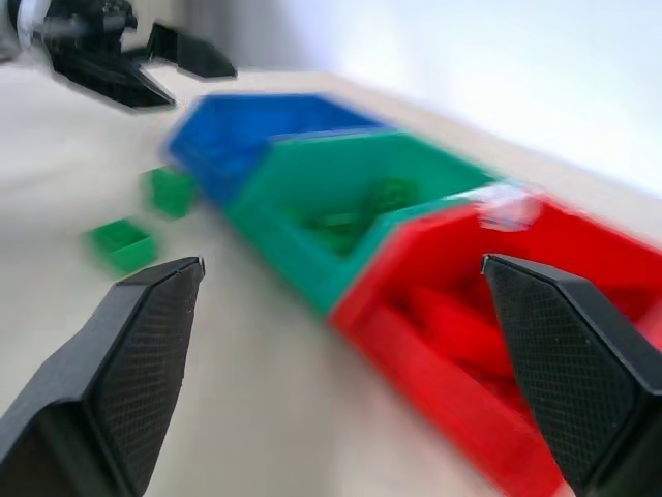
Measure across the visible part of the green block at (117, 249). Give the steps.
Physical size ≈ 3.3 cm
Edge pixels: (99, 257), (149, 235)
Size in pixels = sqrt((149 - 99)^2 + (257 - 235)^2) = 55 px
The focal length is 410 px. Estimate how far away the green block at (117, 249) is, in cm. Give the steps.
Distance = focal length * physical size / size in pixels = 410 * 3.3 / 55 = 24.6 cm
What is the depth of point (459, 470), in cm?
18.4
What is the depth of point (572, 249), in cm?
26.1
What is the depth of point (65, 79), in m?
0.254
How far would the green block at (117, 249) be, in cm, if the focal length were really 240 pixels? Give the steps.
Distance = focal length * physical size / size in pixels = 240 * 3.3 / 55 = 14.4 cm
